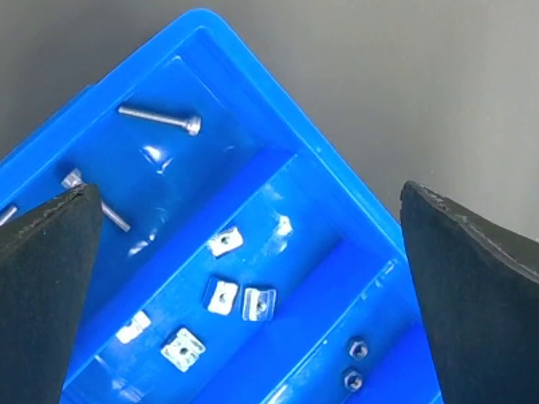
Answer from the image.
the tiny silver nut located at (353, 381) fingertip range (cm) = 25.8
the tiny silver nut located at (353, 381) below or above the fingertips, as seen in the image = below
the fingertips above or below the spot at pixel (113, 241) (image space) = above
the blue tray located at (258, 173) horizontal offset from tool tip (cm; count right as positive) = +0.5
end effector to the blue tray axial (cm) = 8.8
